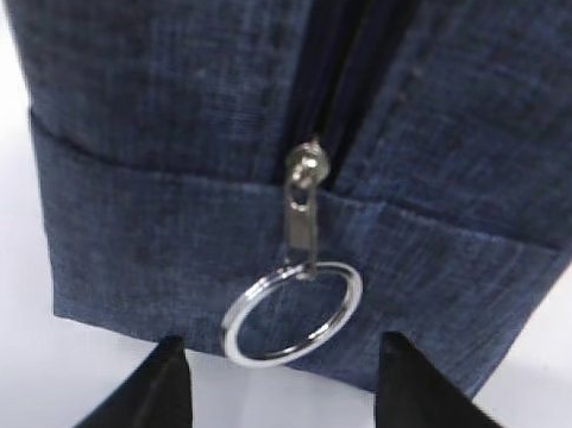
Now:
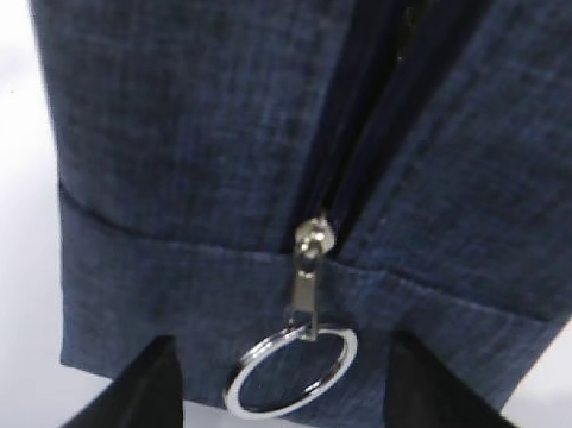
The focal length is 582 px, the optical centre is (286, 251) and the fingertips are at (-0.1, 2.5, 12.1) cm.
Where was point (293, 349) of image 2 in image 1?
[292, 290]
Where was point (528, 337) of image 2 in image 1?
[539, 267]
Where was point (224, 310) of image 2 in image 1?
[215, 249]
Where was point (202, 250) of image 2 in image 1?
[186, 180]
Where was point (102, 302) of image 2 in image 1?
[87, 243]
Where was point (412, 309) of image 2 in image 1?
[415, 244]
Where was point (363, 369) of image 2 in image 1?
[364, 312]
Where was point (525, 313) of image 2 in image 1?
[535, 241]
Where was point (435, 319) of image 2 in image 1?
[440, 254]
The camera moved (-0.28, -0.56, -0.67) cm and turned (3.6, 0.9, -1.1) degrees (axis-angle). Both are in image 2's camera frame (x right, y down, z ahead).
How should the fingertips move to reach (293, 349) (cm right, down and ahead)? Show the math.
In image 1: (292, 290)
Lens distortion: small
Corrected for the turn = (292, 290) rotated by (-3.6, -0.9, 1.1) degrees = (282, 327)
Parallax in y = 327 - 349 = -22 px
Pixels from centre = 327 - 251 = 76 px
Depth = (focal length × move down - pixels from centre × move ahead) / parallax = (582 × (-0.56) - 76 × (-0.67)) / (-22) = (-325.92 - (-50.92)) / (-22) = -275 / (-22) = 12.5 cm
Right of the camera = (x - centre x) × depth / focal length = (293 - 286) × 12.5 / 582 = 0.2 cm
Down from the camera = (y - centre y) × depth / focal length = (349 - 251) × 12.5 / 582 = 2.1 cm
Offset = (right, down, depth) - fingertips = (0.2, 2.1, 12.5) - (-0.1, 2.5, 12.1) = (0.3, -0.4, 0.4) cm
Between the fingers? maybe
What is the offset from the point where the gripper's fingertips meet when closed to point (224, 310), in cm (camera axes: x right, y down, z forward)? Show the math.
In image 1: (215, 249)
Lens distortion: small
Corrected for the turn = (215, 249) rotated by (-3.6, -0.9, 1.1) degrees = (205, 284)
Parallax in y = 284 - 310 = -26 px
Pixels from centre = 284 - 251 = 33 px
Depth = (focal length × move down - pixels from centre × move ahead) / parallax = (582 × (-0.56) - 33 × (-0.67)) / (-26) = (-325.92 - (-22.11)) / (-26) = -303.81 / (-26) = 11.7 cm
Right of the camera = (x - centre x) × depth / focal length = (224 - 286) × 11.7 / 582 = -1.2 cm
Down from the camera = (y - centre y) × depth / focal length = (310 - 251) × 11.7 / 582 = 1.2 cm
Offset = (right, down, depth) - fingertips = (-1.2, 1.2, 11.7) - (-0.1, 2.5, 12.1) = (-1.1, -1.3, -0.4) cm
Between the fingers? maybe
